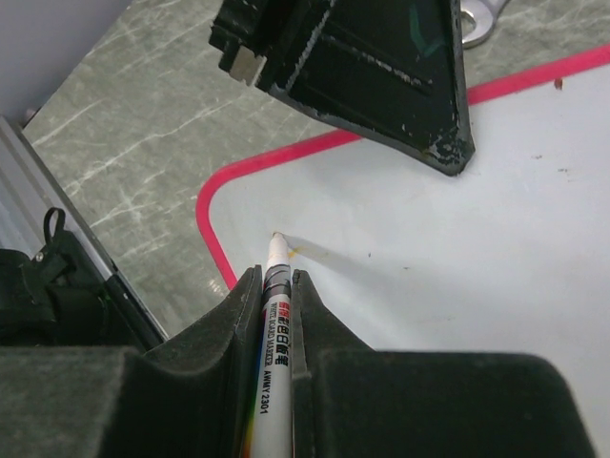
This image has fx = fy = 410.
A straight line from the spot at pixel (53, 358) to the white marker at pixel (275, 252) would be 130 millimeters long.
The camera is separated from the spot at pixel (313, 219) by 185 millimeters.
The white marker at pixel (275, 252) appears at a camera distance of 163 millimeters.
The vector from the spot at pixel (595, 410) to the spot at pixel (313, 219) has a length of 175 millimeters.
